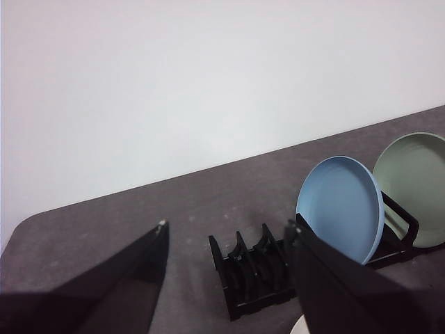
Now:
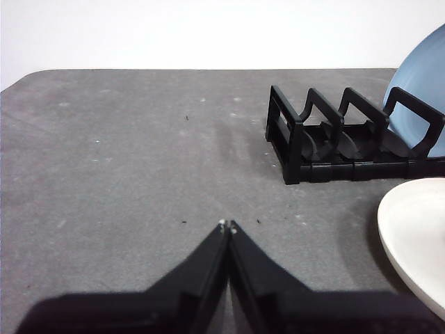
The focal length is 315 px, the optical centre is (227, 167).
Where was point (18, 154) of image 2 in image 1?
out of view
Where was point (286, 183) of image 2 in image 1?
[230, 320]
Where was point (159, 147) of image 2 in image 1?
hidden
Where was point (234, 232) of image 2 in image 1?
on the gripper
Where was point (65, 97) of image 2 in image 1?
[53, 254]
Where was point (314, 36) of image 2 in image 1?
[246, 134]
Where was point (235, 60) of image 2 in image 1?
[186, 166]
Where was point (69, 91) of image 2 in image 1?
[55, 243]
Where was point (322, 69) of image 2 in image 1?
[259, 155]
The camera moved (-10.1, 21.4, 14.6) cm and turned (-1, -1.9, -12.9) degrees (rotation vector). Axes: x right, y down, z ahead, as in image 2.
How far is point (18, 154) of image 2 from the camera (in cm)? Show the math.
Match in image 1: out of view, so can't triangulate
Depth: about 40.0 cm
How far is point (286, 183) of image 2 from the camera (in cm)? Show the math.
Match in image 1: (230, 320)
Lens distortion: small
With the camera's turn undone = (230, 320) rotated by (1, 1.9, 12.9) degrees = (207, 311)
Disparity in y = 311 - 183 = 128 px
Pixels from centre = 311 - 167 = 144 px
Depth = (focal length * move down - pixels from centre * move ahead) / disparity = (315 * 21.4 - 144 * 14.6) / 128 = (6741 - 2102.4) / 128 = 4638.6 / 128 = 36.2 cm
